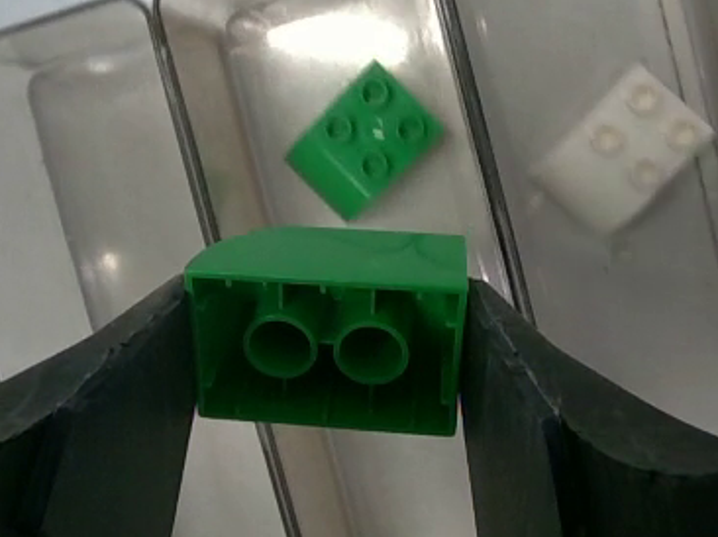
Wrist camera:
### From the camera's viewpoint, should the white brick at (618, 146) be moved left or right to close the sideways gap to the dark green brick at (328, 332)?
left

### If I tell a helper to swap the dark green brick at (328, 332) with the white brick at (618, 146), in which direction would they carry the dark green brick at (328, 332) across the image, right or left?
right

